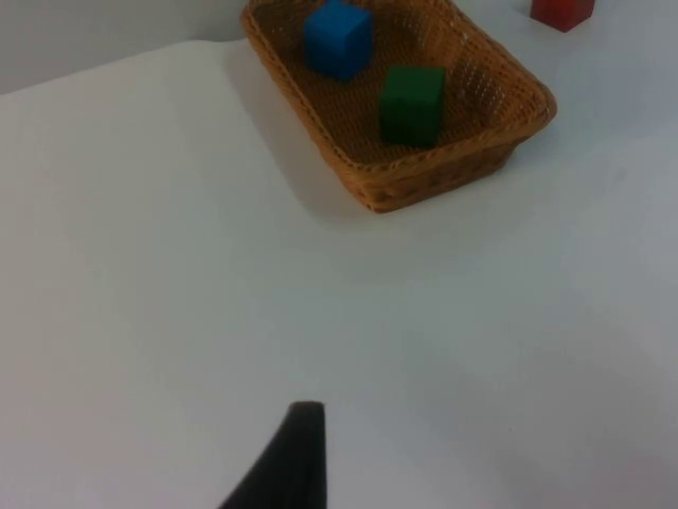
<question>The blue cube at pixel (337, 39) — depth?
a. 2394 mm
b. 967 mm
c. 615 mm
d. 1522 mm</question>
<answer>c. 615 mm</answer>
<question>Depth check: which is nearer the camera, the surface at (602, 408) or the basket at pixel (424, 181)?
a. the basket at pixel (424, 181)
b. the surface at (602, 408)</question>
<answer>b. the surface at (602, 408)</answer>
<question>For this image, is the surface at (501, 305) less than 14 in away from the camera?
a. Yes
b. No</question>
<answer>b. No</answer>
